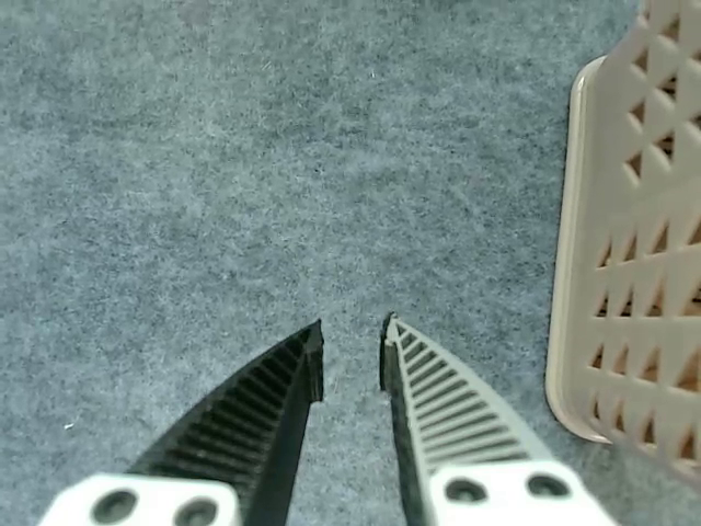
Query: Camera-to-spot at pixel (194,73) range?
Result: approx. 0.204 m
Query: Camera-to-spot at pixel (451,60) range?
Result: approx. 0.196 m
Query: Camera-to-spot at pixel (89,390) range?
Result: approx. 0.191 m
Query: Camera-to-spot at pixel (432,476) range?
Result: approx. 0.076 m
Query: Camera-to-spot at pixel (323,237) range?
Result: approx. 0.192 m
